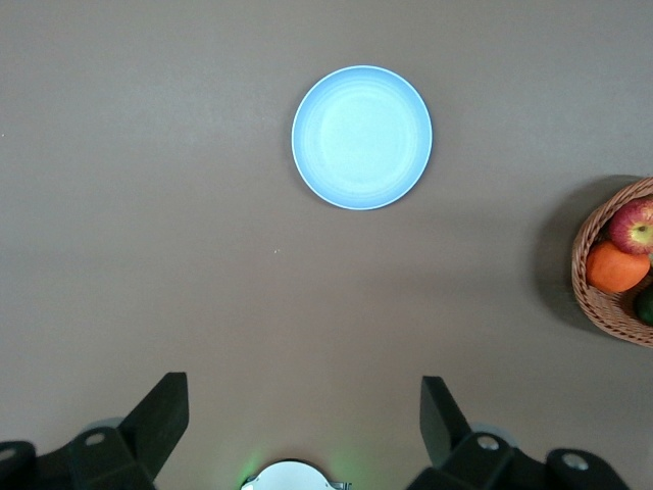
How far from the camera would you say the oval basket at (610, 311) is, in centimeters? 59.7 cm
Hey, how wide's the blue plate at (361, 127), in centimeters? 19.8 cm
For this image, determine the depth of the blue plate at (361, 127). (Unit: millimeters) 574 mm
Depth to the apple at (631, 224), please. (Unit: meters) 0.502 m
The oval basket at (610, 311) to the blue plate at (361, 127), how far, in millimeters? 469 mm
